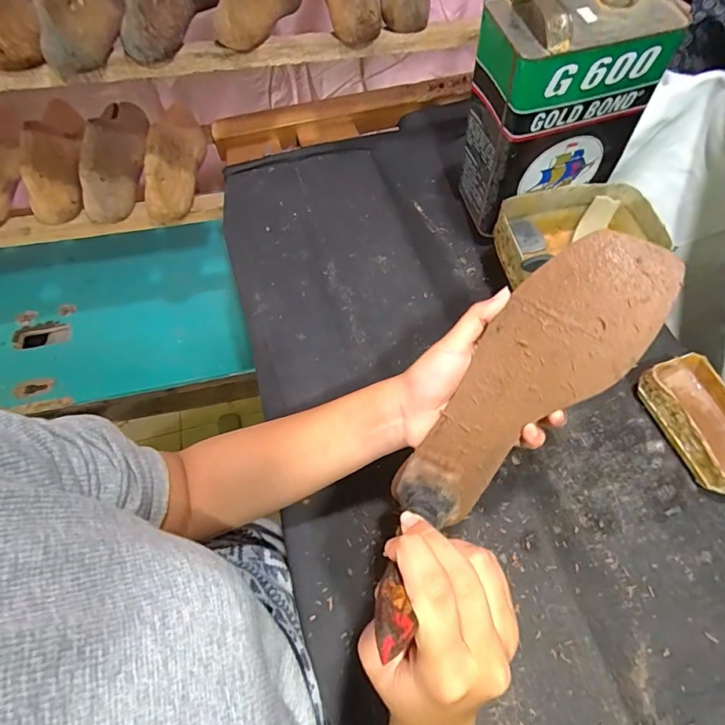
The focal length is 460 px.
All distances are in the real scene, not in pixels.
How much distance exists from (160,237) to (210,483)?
71.4 centimetres

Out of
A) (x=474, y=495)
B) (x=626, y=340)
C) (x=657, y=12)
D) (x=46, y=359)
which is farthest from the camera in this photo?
(x=46, y=359)

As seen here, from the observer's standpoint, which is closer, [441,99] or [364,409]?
[364,409]

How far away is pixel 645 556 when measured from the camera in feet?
1.401

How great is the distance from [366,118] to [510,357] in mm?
536

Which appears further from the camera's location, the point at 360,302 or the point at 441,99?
the point at 441,99

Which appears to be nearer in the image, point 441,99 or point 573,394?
point 573,394

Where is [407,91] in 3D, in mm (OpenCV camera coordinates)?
(71, -424, 685)

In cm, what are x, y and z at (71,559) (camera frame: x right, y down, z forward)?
(-13.1, 8.8, 22.6)

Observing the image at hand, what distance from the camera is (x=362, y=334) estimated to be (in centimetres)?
52.6

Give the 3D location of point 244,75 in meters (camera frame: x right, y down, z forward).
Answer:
(-0.235, -0.583, 0.909)

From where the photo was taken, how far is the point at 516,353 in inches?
12.10

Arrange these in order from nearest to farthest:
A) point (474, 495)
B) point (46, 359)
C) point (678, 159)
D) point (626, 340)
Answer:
point (626, 340) < point (474, 495) < point (678, 159) < point (46, 359)

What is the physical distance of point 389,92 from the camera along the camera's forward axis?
0.687 m

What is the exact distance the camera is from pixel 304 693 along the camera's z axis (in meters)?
0.318

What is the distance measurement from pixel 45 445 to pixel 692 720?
518 mm

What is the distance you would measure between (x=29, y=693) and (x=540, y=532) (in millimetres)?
372

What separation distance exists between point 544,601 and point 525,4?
1.762 feet

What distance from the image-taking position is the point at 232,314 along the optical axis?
84.2cm

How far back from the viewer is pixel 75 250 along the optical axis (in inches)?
36.32

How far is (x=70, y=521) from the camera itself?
238mm

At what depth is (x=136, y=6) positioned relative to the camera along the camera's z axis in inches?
16.62

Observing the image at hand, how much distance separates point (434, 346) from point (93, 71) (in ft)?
1.463
